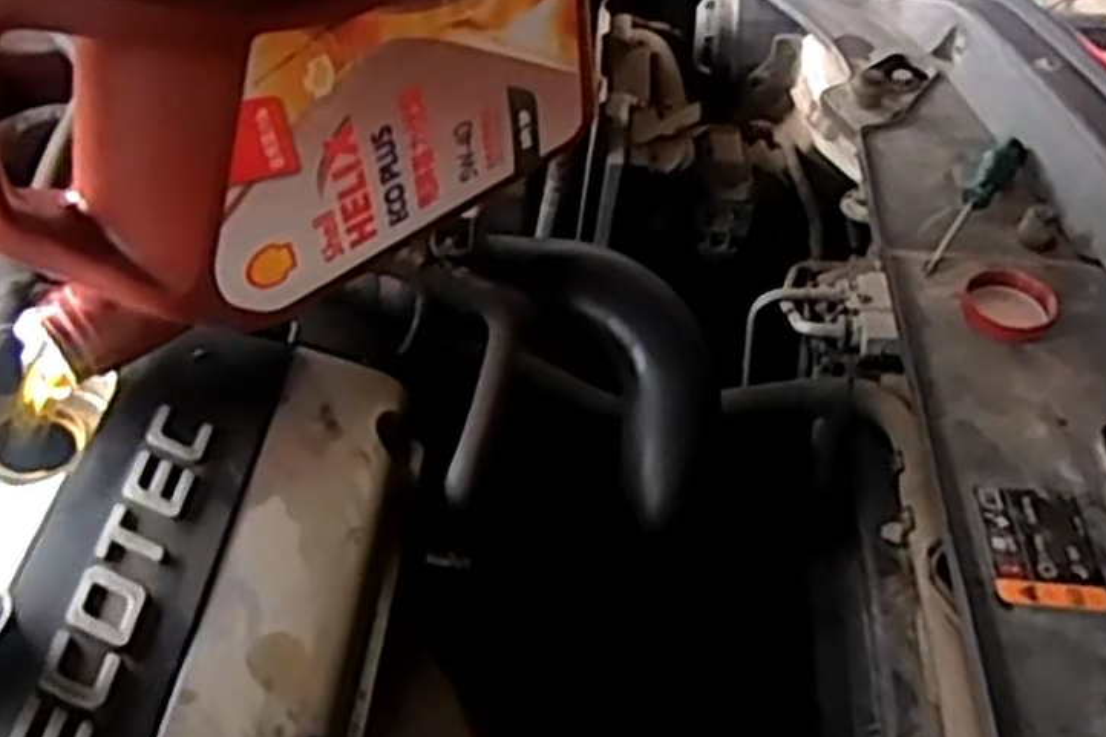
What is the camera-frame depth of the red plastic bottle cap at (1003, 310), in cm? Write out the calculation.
Edges: (960, 305), (1059, 305)
True size across the view ~ 5.0 cm
Size in pixels = 1059 - 960 = 99 px
Focal length ~ 1170 px
Distance = focal length * true size / size in pixels = 1170 * 5.0 / 99 = 59.1 cm
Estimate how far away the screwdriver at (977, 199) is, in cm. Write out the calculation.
Edges: (1014, 137), (930, 276)
True size across the view ~ 9.3 cm
Size in pixels = sqrt((1014 - 930)**2 + (276 - 137)**2) = 162 px
Distance = focal length * true size / size in pixels = 1170 * 9.3 / 162 = 67.2 cm
